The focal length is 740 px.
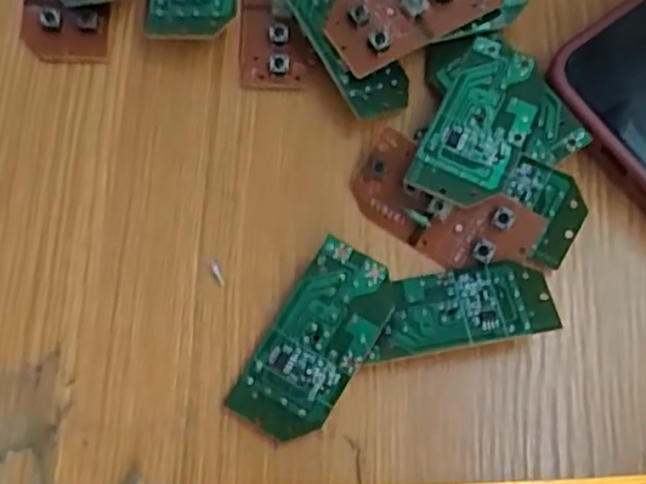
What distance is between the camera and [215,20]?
25.4 cm

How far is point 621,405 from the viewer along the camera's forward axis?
231 millimetres

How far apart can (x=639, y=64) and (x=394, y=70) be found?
10.9cm

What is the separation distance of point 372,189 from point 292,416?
78mm

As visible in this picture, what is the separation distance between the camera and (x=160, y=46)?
25.5 centimetres

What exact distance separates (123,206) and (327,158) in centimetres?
6.8

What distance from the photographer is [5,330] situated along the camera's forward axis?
230 mm

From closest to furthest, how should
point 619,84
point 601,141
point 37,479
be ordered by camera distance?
1. point 37,479
2. point 601,141
3. point 619,84

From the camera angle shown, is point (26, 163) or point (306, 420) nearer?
point (306, 420)

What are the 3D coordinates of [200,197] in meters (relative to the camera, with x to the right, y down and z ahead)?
(-0.040, -0.014, 0.248)

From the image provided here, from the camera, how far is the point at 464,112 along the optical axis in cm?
24.1

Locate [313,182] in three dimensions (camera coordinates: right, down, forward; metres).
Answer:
(-0.003, -0.020, 0.251)

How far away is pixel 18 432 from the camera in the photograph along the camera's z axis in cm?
22.0

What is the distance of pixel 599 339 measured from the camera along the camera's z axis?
9.24 inches

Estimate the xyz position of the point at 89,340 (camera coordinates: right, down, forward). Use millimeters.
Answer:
(-71, 30, 230)

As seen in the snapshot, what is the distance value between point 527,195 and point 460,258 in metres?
0.03

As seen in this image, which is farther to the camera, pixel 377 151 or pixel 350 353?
pixel 377 151

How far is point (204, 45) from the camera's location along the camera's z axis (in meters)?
0.25

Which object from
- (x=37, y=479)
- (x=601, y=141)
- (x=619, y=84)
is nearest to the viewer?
(x=37, y=479)

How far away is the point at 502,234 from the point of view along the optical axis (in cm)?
23.3

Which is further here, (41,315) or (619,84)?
(619,84)

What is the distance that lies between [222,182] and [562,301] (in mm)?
118

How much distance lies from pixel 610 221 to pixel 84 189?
17.5 cm
